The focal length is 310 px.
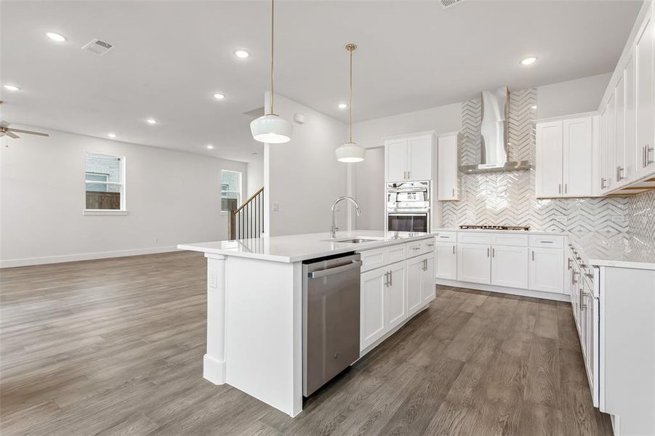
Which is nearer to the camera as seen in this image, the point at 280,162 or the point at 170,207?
the point at 280,162

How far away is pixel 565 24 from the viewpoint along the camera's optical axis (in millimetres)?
2969

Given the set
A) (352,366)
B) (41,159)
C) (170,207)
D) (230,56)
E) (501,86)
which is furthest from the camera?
(170,207)

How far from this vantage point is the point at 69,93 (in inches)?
180

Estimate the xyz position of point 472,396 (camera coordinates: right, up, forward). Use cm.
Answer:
(90, -110, 191)

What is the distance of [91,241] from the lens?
23.6ft

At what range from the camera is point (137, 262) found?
6918mm

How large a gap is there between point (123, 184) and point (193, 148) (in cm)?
193

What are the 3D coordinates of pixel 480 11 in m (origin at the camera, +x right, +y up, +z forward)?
(1.38, 1.85, 2.78)

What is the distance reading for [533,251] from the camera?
4000 millimetres

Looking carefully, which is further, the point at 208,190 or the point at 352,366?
the point at 208,190

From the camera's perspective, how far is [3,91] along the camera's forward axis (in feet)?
14.7

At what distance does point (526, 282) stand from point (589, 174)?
153 cm

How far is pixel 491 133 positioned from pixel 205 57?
157 inches

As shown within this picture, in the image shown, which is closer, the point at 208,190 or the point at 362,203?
the point at 362,203

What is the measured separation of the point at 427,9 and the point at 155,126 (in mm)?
5677

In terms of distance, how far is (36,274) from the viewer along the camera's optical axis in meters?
5.52

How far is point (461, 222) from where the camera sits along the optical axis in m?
5.07

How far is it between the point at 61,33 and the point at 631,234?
6.43 m

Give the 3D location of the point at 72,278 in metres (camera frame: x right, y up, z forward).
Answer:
(-4.28, -1.02, 5.18)

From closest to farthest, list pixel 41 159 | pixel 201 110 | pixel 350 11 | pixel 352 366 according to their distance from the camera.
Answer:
pixel 352 366
pixel 350 11
pixel 201 110
pixel 41 159

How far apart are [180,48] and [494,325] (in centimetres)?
437

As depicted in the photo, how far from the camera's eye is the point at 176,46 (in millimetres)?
3289
